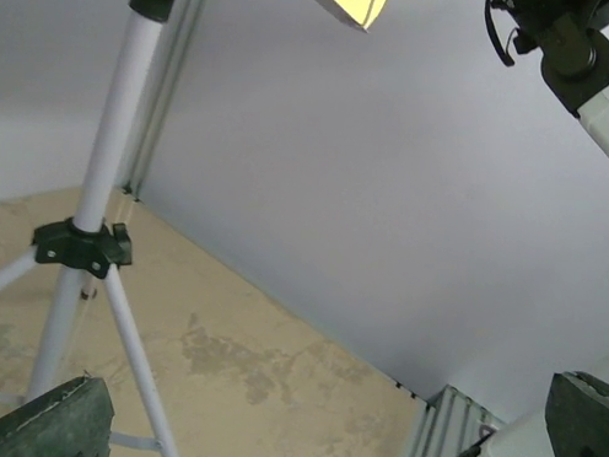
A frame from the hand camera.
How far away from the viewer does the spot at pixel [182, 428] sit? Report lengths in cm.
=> 55.0 cm
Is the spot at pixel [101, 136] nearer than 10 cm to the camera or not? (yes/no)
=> No
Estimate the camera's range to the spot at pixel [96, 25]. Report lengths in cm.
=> 71.8 cm
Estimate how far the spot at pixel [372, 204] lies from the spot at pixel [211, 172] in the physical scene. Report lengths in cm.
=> 31.8 cm
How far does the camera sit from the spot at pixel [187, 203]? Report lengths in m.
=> 0.957 m
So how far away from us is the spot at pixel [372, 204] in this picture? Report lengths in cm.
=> 80.9 cm
